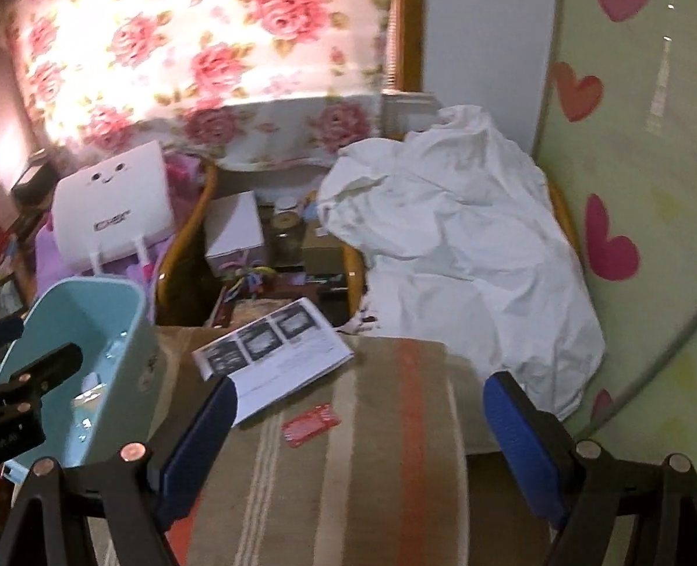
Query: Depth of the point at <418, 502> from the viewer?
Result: around 0.420 m
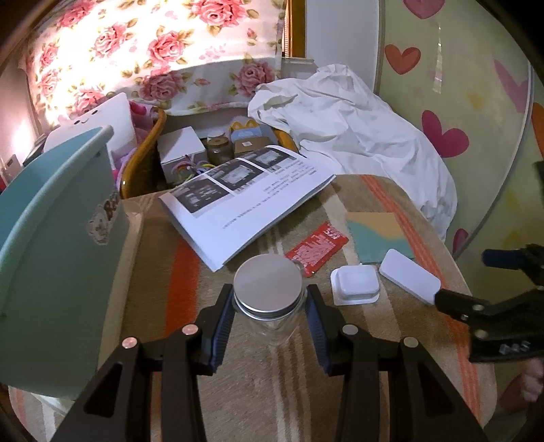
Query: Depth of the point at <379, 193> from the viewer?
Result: around 0.305 m
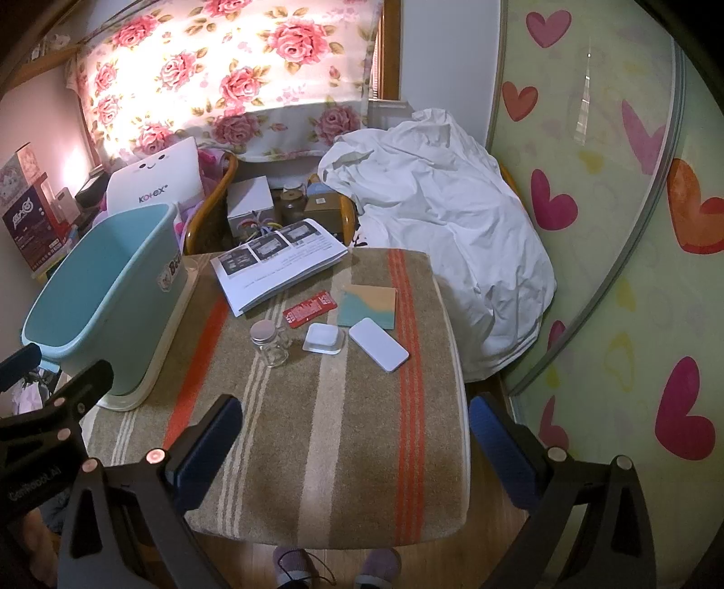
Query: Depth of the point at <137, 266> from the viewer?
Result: around 0.313 m
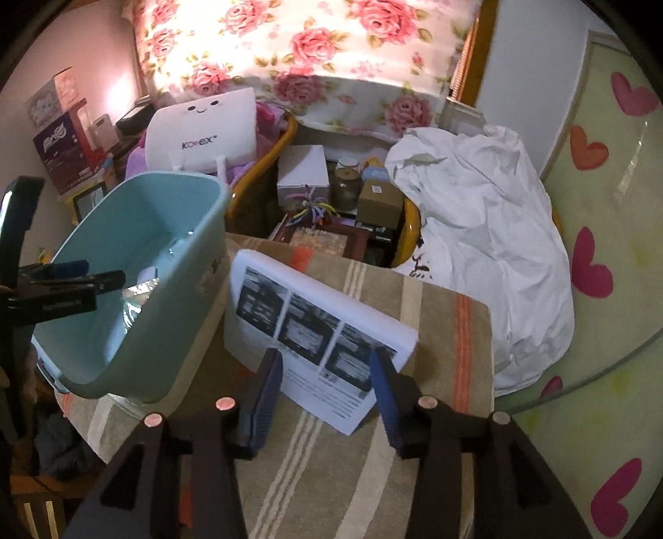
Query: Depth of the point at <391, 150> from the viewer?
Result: around 0.689 m
